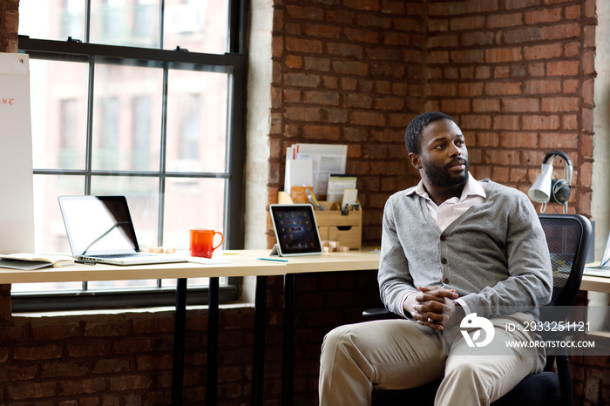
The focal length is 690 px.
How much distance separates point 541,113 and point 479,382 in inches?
74.4

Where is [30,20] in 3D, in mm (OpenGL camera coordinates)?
(-1225, 816, -3096)

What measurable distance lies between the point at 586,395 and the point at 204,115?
230cm

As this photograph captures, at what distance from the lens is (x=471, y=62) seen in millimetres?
3645

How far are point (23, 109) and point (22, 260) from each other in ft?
2.23

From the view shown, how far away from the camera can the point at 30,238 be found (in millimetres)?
2682

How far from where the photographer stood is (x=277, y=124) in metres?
3.42

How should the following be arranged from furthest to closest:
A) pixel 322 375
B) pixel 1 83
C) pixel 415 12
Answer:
pixel 415 12 > pixel 1 83 > pixel 322 375

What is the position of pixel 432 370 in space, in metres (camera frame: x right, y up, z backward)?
(0.41, -0.54, -2.21)

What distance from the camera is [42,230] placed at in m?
3.14

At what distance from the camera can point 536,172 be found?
345 centimetres

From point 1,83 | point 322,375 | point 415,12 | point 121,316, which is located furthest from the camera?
point 415,12

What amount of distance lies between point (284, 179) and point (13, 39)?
137 cm

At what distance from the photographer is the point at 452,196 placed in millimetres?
2467

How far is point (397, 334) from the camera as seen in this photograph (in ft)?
7.38

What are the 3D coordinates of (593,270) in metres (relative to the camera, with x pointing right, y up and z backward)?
(1.18, -0.27, -2.82)

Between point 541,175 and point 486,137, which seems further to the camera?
point 486,137

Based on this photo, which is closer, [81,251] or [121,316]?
[81,251]

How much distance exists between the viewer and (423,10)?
3781mm

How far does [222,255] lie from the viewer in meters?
2.98

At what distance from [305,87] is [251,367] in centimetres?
143

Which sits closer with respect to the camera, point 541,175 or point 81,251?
point 81,251

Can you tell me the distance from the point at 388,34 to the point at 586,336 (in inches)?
72.4
